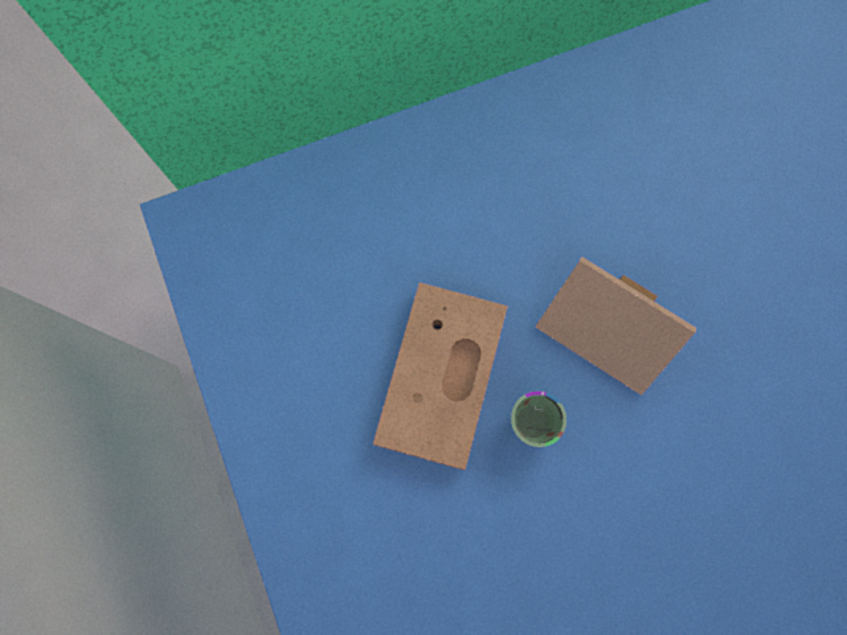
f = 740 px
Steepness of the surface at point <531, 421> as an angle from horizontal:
0 deg
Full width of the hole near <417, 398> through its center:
1.1 centimetres
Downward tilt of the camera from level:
78 deg
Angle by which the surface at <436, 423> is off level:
0 deg
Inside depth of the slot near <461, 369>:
1.6 centimetres
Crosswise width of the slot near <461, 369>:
3.5 centimetres
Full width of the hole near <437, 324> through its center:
1.2 centimetres
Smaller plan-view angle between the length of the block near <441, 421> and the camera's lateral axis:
75 deg
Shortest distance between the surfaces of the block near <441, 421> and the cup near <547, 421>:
3.5 centimetres
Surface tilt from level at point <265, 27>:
90 deg
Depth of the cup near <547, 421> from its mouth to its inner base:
4.6 centimetres
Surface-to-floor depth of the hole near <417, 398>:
0.5 centimetres
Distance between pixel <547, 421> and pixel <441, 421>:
12.7 centimetres
